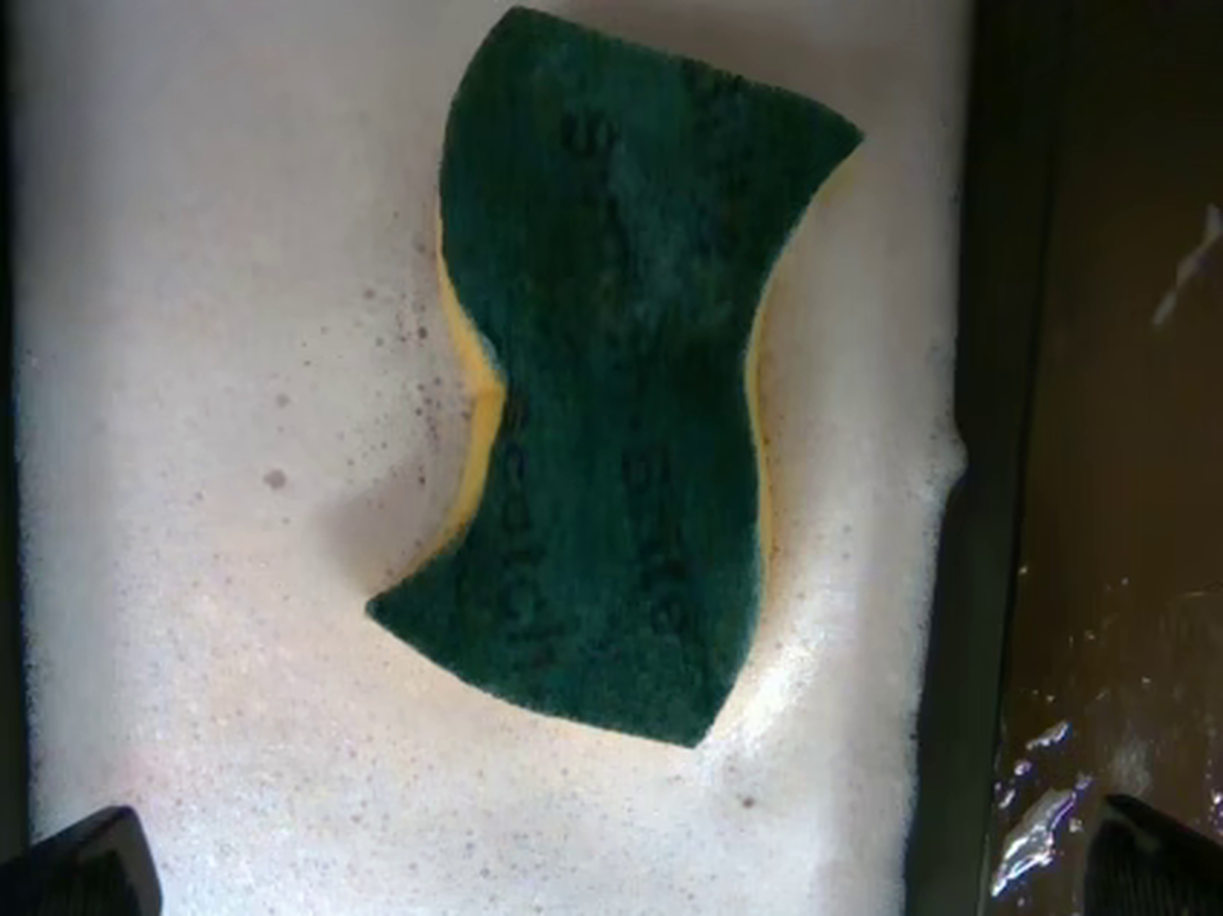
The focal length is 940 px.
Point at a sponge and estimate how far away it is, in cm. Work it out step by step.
Pixel: (637, 169)
Endpoints: (529, 706), (668, 56)
Apparent size = √((668 - 529)² + (706 - 56)²) = 665 px
Actual size ≈ 11.3 cm
Depth = focal length × actual size / apparent size = 940 × 11.3 / 665 = 16.0 cm
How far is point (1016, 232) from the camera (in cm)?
18.1
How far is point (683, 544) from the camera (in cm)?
16.7
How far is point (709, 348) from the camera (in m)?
0.165
